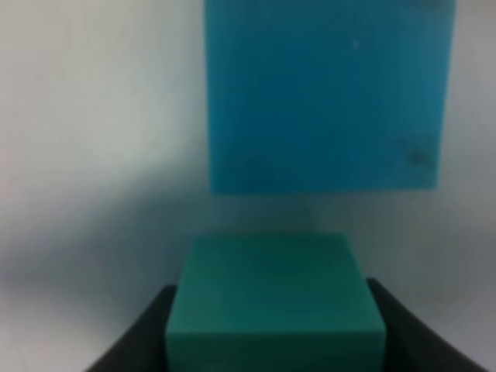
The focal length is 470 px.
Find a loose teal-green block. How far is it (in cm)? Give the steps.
Position in the image: (275, 298)
Edges: (173, 302), (375, 302)
Apparent size = 375 - 173 = 202 px
Actual size ≈ 4.0 cm
Distance from the camera = focal length × actual size / apparent size = 470 × 4.0 / 202 = 9.3 cm
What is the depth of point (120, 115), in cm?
11.7
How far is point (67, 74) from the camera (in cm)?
11.4
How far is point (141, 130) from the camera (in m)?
0.118
